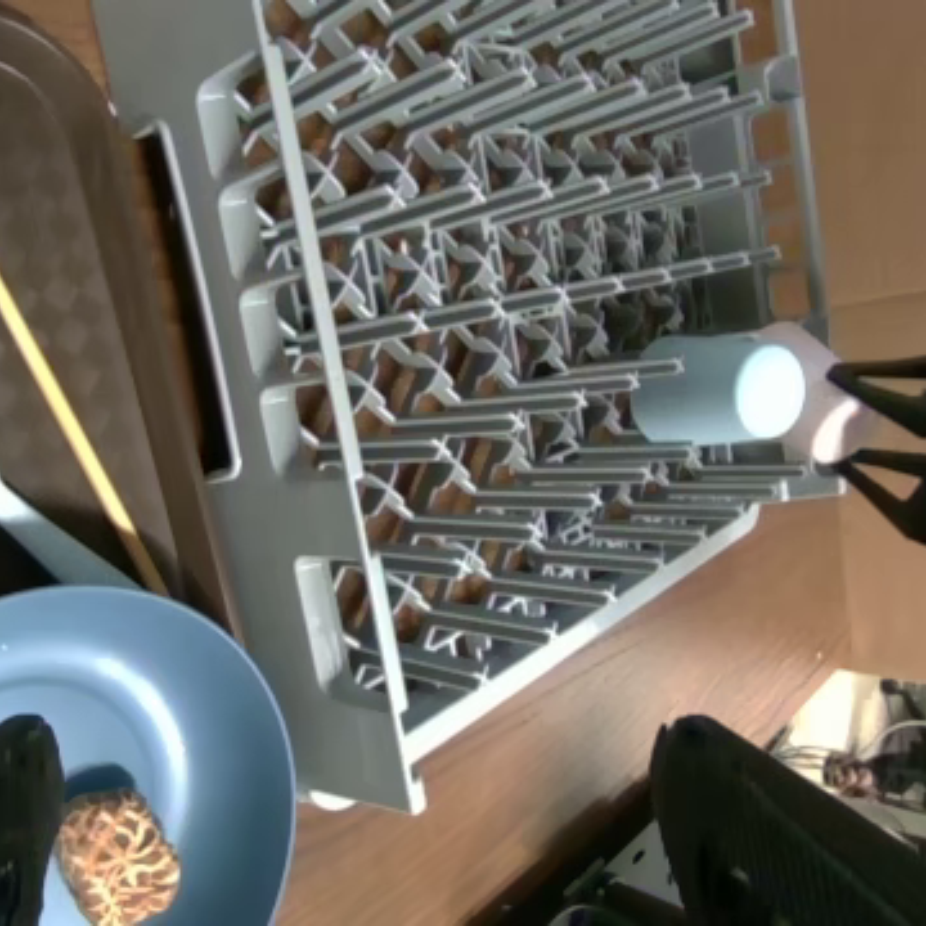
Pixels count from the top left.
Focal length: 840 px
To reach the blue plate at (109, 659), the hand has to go left.
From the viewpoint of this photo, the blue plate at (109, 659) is 13.0 in away.
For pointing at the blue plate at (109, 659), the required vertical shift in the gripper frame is down.
